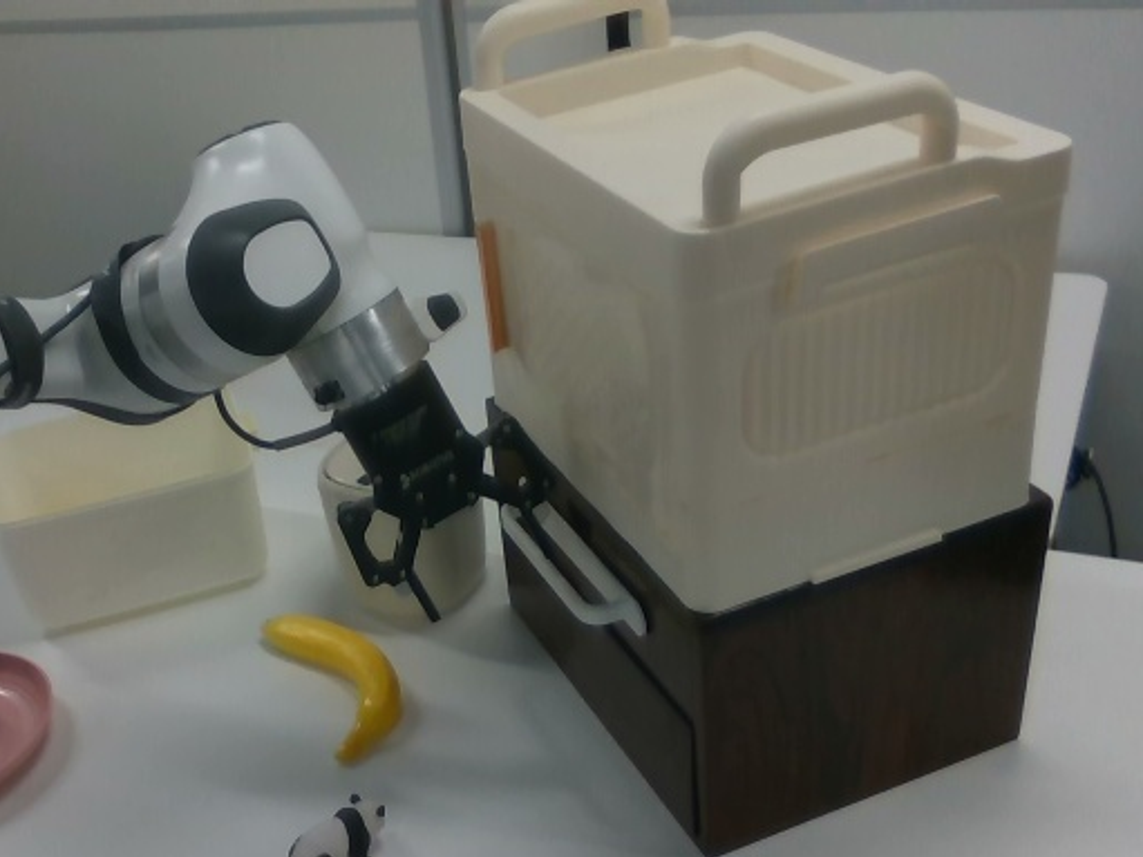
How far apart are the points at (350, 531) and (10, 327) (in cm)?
26.1
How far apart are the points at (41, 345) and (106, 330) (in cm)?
3.9
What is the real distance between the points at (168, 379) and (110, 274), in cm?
7.5
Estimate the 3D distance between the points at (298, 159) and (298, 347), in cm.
11.6
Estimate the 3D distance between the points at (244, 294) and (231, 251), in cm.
2.5
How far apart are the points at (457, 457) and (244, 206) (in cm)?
22.4
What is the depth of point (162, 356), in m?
0.81
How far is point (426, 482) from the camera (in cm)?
92.3
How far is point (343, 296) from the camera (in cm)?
85.7
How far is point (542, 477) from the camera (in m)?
0.93
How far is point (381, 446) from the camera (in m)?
0.89
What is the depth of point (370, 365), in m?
0.87
